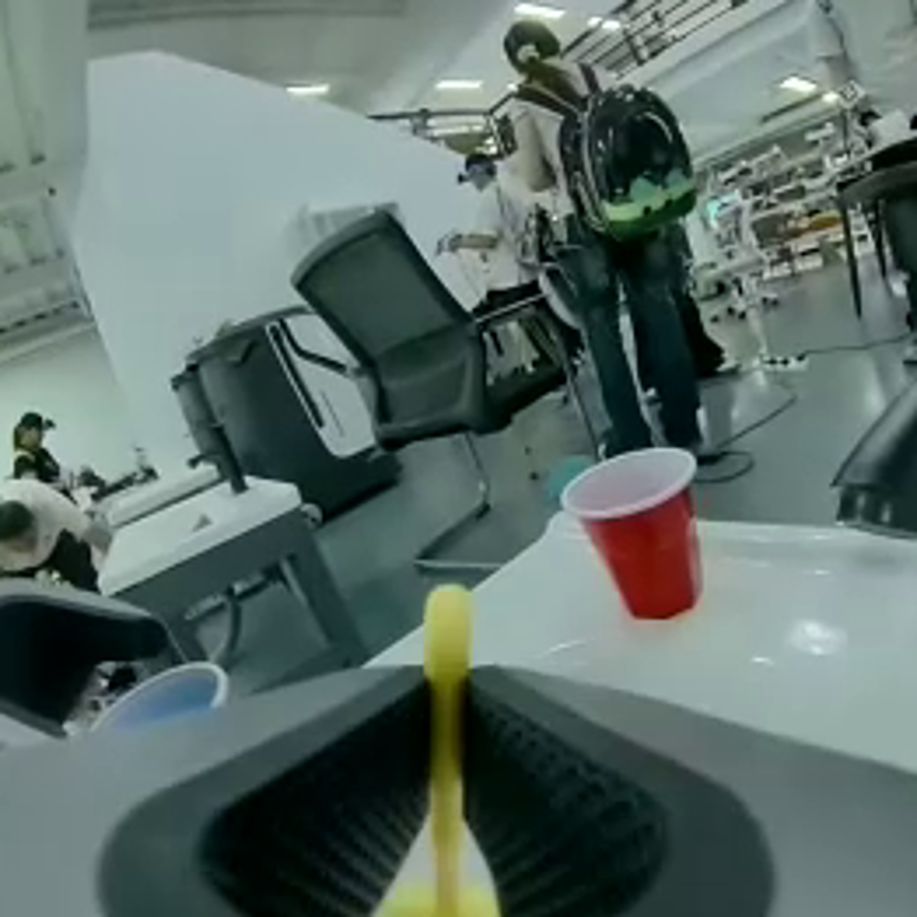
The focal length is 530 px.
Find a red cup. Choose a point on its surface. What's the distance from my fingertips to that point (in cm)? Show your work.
Where the fingertips would meet: pixel (419, 657), depth ~ 10.7 cm
Red cup: pixel (642, 526), depth ~ 25.3 cm
Forward = object depth - fingertip depth = 25.3 - 10.7 = 14.6 cm
Right of the fingertips ~ 10.2 cm
Down from the fingertips ~ 0.6 cm
Total distance = sqrt(forward**2 + right**2 + down**2) = sqrt(14.6**2 + 10.2**2 + 0.6**2) = 17.8 cm
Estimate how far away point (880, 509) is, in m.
0.107
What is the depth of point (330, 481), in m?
2.591
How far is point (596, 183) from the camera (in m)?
1.460
